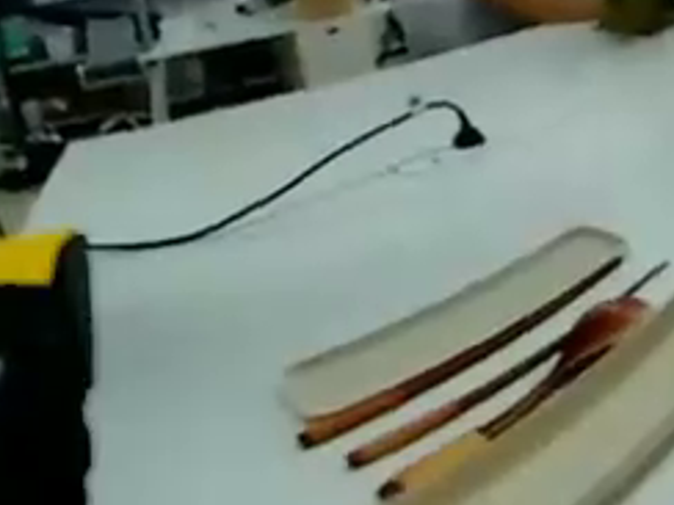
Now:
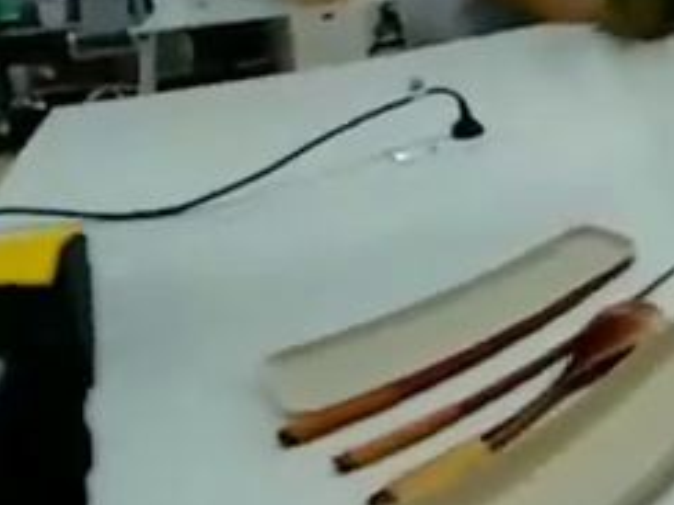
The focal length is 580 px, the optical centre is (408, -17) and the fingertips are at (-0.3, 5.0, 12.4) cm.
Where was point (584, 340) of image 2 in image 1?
[574, 337]
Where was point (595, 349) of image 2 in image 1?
[584, 345]
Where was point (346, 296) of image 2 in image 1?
[357, 307]
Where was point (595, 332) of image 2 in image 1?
[584, 329]
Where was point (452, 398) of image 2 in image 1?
[453, 395]
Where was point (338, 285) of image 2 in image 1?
[348, 297]
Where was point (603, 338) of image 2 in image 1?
[592, 334]
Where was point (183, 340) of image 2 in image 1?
[208, 356]
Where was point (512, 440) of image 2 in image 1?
[506, 430]
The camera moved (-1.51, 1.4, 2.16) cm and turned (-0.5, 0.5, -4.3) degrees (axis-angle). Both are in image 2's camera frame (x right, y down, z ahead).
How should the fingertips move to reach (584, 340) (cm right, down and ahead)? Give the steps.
Match in image 1: (574, 337)
Lens distortion: too large to triangulate
Depth ~ 23.8 cm
Right of the camera ~ 8.7 cm
Down from the camera ~ 17.7 cm
From the fingertips = (right, down, depth) - fingertips = (8.7, 17.7, 23.8) - (-0.3, 5.0, 12.4) = (9.0, 12.7, 11.4) cm
Between the fingers? no
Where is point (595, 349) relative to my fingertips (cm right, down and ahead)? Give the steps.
Match in image 1: (584, 345)
Lens distortion: too large to triangulate
Depth ~ 22.9 cm
Right of the camera ~ 9.0 cm
Down from the camera ~ 17.7 cm
From the fingertips = (right, down, depth) - fingertips = (9.0, 17.7, 22.9) - (-0.3, 5.0, 12.4) = (9.3, 12.7, 10.5) cm
Between the fingers? no
